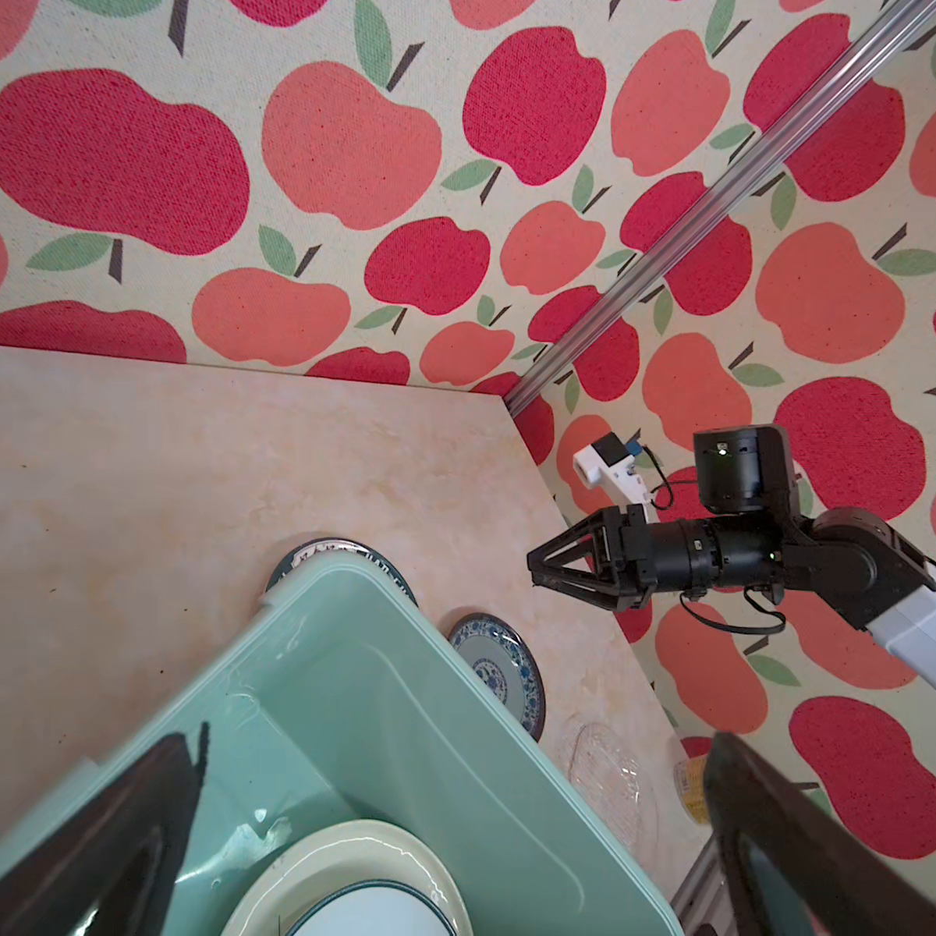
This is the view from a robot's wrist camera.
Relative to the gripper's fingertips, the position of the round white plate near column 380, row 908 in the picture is lower.
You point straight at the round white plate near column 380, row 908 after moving 5.1 cm to the left and 35.0 cm down.
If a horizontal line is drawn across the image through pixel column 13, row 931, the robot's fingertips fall above it.
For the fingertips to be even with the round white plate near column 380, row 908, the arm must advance 13.6 cm.
